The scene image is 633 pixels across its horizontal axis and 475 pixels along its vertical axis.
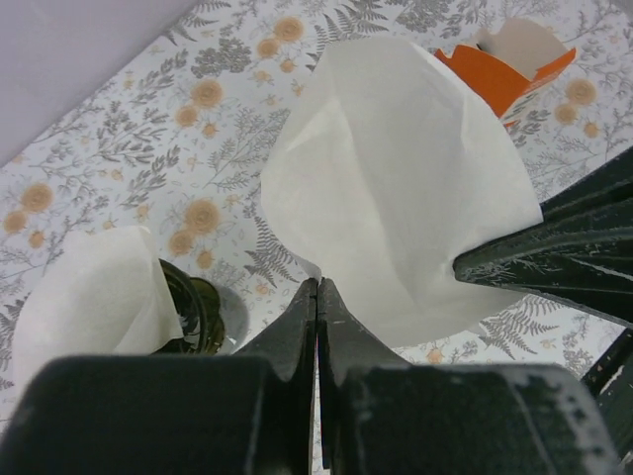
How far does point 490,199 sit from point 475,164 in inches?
0.52

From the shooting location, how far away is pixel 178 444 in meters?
0.029

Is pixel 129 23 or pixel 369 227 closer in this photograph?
pixel 369 227

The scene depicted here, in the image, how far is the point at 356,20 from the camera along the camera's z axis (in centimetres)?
54.4

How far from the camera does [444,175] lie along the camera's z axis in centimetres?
13.4

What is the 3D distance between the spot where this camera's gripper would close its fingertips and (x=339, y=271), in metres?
0.013

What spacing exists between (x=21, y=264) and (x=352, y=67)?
0.538 metres

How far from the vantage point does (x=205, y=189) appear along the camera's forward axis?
0.502m

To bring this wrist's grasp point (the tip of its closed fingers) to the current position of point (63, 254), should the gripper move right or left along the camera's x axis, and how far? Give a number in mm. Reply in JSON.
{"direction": "left", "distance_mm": 168}

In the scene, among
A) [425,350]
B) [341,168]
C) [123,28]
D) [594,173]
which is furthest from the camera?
[123,28]

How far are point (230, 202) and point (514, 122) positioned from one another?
0.390 m

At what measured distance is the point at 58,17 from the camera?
43.3 cm

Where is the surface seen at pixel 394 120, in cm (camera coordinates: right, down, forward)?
(2.5, -4.0, 13.2)

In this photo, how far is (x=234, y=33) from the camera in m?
0.541

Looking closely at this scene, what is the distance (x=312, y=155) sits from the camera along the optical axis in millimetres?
145

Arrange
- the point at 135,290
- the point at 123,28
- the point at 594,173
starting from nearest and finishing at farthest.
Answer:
the point at 594,173 < the point at 135,290 < the point at 123,28

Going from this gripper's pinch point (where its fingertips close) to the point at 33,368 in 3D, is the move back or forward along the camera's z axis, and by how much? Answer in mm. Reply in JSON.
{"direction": "forward", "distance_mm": 91}

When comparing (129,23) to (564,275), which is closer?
(564,275)

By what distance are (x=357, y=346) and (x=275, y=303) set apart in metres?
0.402

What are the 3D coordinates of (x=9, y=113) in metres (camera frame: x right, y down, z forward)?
(-0.383, -0.153, 0.469)

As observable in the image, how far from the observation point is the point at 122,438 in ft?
0.097

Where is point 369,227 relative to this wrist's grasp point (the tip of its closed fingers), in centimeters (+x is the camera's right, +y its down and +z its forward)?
(2.1, -2.4, 0.9)

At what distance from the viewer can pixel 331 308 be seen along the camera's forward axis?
4.39 inches

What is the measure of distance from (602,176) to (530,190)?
0.021m

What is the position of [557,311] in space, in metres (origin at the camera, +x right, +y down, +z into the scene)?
(0.288, 0.089, 0.471)

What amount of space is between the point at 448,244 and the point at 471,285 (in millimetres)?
21
